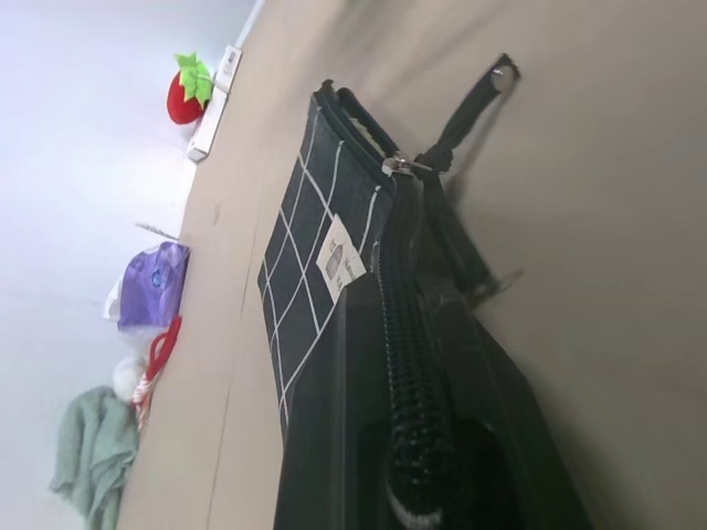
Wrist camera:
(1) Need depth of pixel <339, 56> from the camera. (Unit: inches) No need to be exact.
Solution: 11
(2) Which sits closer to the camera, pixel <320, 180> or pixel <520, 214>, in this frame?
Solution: pixel <520, 214>
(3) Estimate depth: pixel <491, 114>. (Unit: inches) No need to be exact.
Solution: 5
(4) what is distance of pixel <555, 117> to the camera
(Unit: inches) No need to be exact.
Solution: 5
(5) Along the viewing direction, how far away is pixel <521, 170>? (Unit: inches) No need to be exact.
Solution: 5
